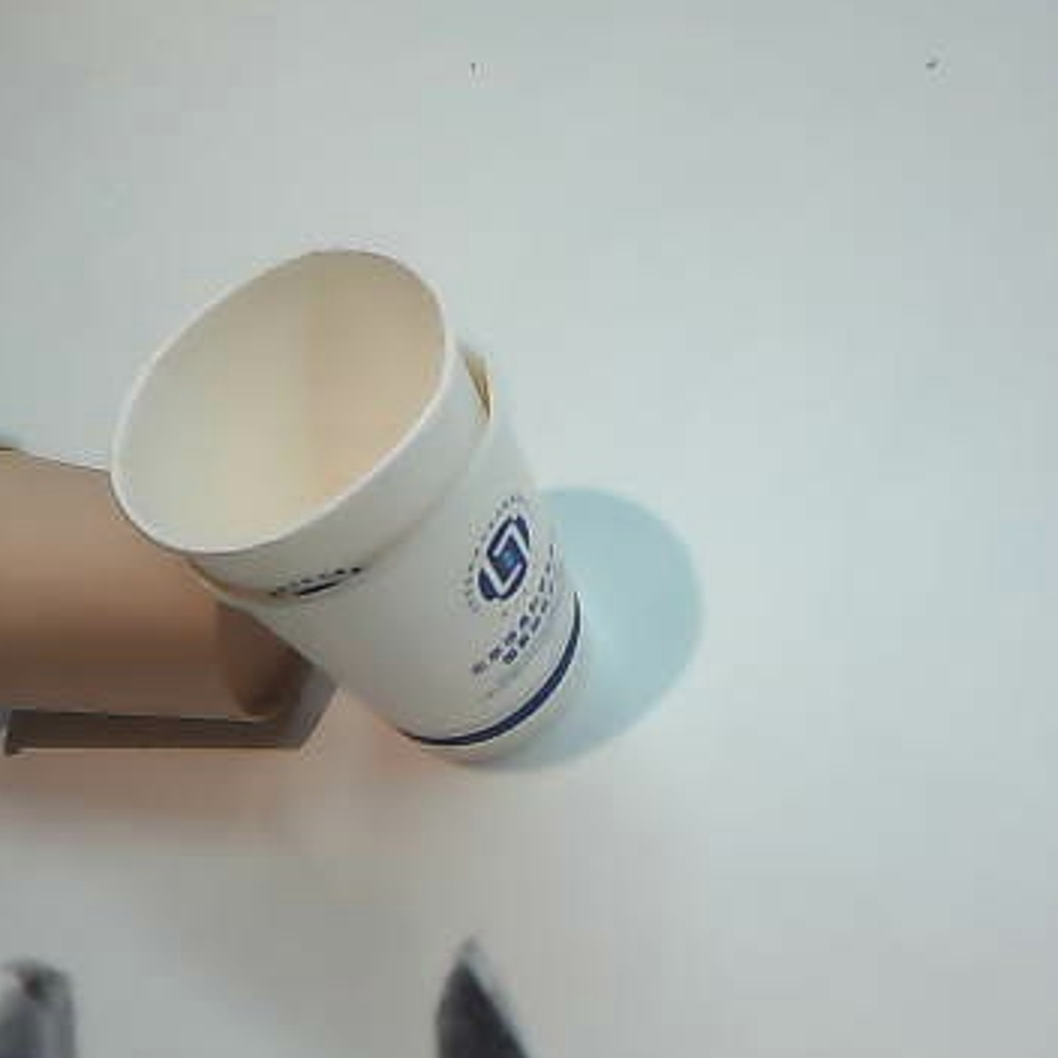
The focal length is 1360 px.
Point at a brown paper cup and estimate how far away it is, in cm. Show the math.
Position in the image: (16, 596)
Endpoints: (79, 711), (89, 470)
Size in pixels = √((89 - 79)² + (711 - 470)²) = 241 px
Physical size ≈ 6.1 cm
Depth = focal length · physical size / size in pixels = 1360 · 6.1 / 241 = 34.4 cm
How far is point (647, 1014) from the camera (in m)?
0.265
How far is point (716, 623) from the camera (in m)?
0.312
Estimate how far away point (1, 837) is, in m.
0.366
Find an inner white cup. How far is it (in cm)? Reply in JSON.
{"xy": [308, 416], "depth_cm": 29.7}
